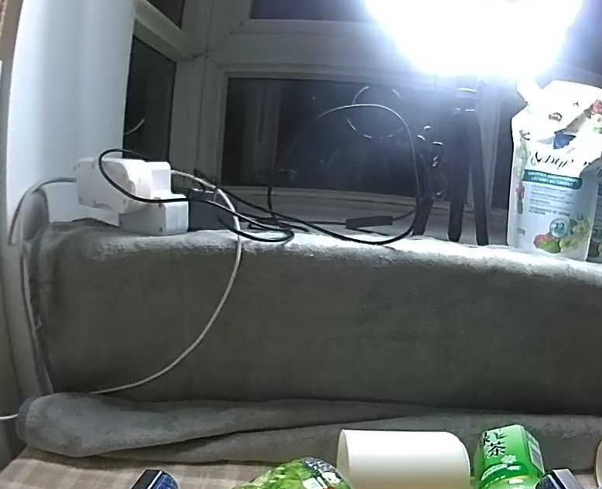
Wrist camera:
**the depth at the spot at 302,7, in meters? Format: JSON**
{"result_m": 1.099}

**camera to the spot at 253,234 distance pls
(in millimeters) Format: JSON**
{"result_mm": 437}

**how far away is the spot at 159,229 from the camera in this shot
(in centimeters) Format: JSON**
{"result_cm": 44.8}

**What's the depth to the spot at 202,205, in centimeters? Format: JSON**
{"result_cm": 45.8}

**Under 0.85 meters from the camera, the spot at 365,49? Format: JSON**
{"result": false}

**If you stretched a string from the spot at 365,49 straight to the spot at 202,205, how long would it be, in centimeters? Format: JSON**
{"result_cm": 82.0}

